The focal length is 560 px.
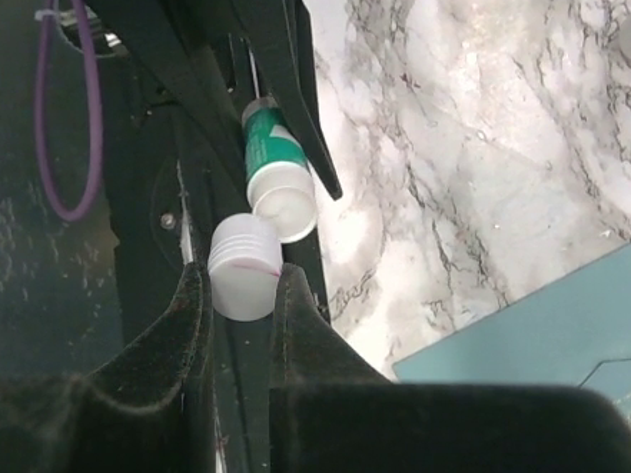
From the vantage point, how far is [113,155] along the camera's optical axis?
0.410 m

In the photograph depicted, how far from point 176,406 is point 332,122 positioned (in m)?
0.333

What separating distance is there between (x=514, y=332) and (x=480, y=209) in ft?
0.255

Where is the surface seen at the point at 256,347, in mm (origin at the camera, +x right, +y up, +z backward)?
(-41, -76, -389)

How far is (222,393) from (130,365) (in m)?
0.023

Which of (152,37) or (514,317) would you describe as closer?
(152,37)

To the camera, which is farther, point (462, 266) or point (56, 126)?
point (56, 126)

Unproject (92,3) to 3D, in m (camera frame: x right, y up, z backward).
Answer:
(-0.060, 0.063, -0.144)

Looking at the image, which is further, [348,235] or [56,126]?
[56,126]

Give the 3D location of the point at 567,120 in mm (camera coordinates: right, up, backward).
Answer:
(155, 72, -351)

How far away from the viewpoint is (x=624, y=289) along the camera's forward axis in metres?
0.341

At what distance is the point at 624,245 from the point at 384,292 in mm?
145

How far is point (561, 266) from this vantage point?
350 mm

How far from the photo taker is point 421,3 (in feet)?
1.214

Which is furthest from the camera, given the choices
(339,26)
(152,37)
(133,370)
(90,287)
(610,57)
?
(90,287)

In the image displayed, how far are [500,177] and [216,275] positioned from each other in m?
0.269

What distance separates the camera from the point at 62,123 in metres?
0.420

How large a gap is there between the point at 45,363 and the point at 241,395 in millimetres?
158

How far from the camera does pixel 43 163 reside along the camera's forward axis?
1.369 feet

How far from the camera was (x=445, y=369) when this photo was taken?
361 mm

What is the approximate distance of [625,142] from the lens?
1.128 ft

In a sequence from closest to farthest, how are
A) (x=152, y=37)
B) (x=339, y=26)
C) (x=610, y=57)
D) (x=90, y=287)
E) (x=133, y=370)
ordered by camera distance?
(x=133, y=370) → (x=152, y=37) → (x=610, y=57) → (x=339, y=26) → (x=90, y=287)

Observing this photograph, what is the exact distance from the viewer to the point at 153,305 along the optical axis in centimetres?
40.1
